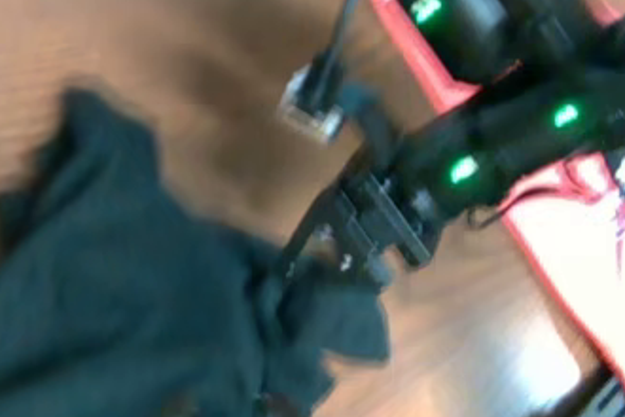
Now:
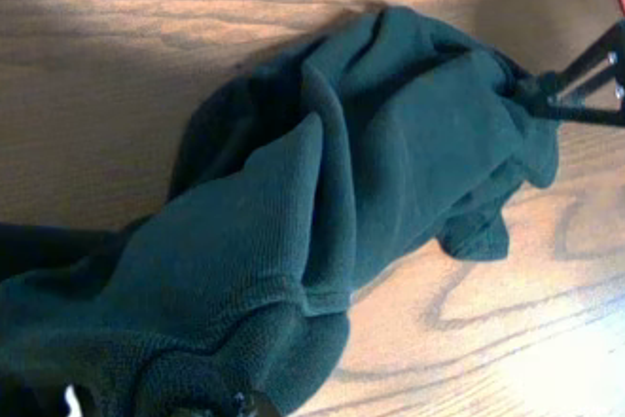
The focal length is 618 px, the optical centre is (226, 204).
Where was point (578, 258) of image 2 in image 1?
[422, 302]
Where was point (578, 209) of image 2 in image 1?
hidden
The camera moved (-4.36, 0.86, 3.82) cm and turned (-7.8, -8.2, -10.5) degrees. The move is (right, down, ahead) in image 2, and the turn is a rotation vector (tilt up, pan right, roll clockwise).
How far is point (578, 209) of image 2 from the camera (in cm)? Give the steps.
Match in image 1: hidden, so can't triangulate
Depth by eye ≈ 51.2 cm
